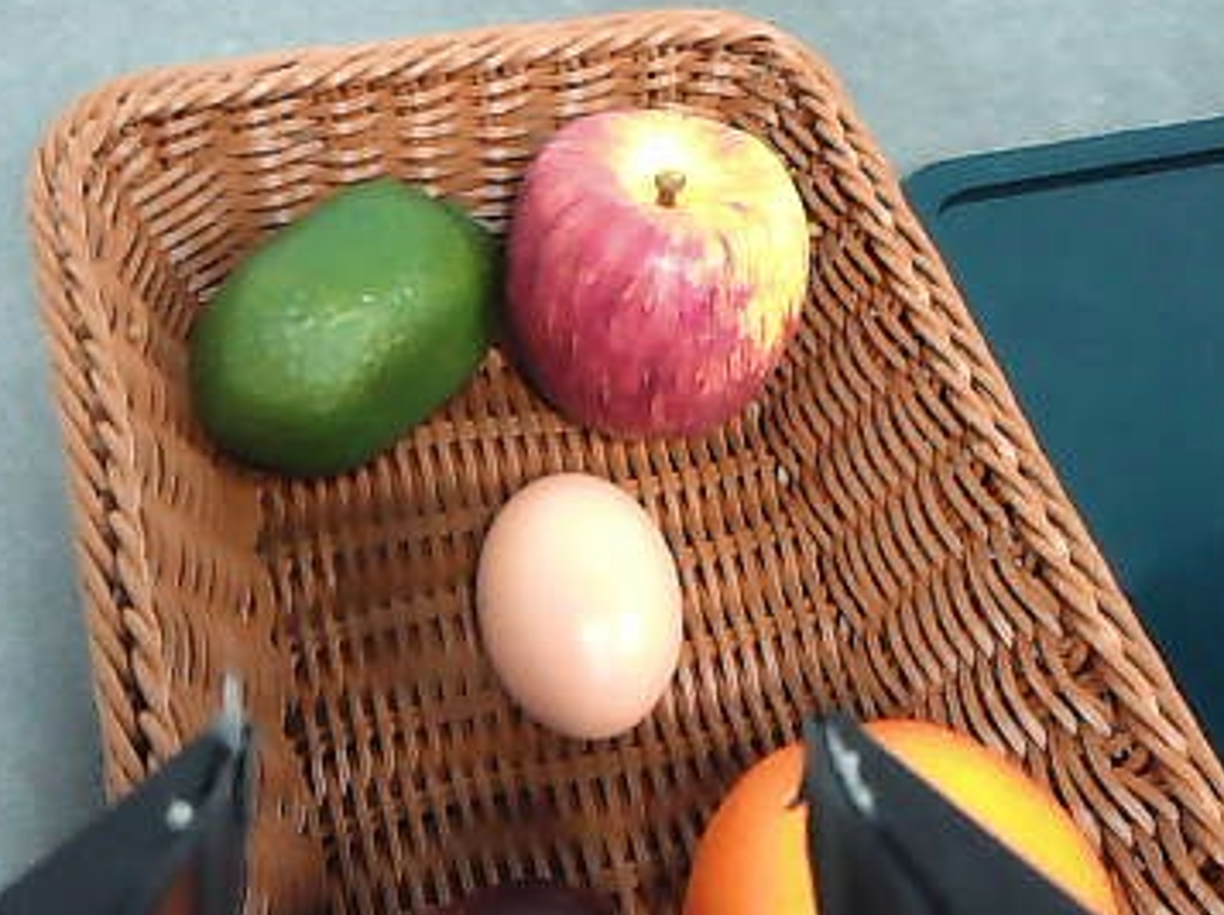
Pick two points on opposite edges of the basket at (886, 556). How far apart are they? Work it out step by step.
True size ≈ 19.9 cm
Edges: (92, 658), (1086, 534)
Apparent size = √((1086 - 92)² + (658 - 534)²) = 1002 px
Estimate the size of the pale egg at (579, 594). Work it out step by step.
True size ≈ 5.6 cm
Edges: (579, 474), (579, 735)
Apparent size = 735 - 474 = 261 px
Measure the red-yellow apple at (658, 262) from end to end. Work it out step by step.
True size ≈ 7.5 cm
Edges: (658, 111), (658, 433)
Apparent size = 433 - 111 = 322 px
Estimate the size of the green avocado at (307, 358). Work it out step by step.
True size ≈ 7.7 cm
Edges: (214, 434), (476, 224)
Apparent size = √((476 - 214)² + (434 - 224)²) = 336 px
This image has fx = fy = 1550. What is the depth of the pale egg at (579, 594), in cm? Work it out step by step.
Distance = focal length × true size / apparent size = 1550 × 5.6 / 261 = 33.3 cm
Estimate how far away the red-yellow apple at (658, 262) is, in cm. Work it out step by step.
Distance = focal length × true size / apparent size = 1550 × 7.5 / 322 = 36.1 cm
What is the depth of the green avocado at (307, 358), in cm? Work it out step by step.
Distance = focal length × true size / apparent size = 1550 × 7.7 / 336 = 35.5 cm
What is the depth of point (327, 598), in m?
0.355
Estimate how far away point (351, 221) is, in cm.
34.9
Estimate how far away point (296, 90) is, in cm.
37.7
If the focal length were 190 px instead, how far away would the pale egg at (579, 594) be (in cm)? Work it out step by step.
Distance = focal length × true size / apparent size = 190 × 5.6 / 261 = 4.1 cm
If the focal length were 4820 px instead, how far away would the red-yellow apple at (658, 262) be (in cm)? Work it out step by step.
Distance = focal length × true size / apparent size = 4820 × 7.5 / 322 = 112.3 cm
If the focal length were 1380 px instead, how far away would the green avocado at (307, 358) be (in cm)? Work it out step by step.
Distance = focal length × true size / apparent size = 1380 × 7.7 / 336 = 31.6 cm
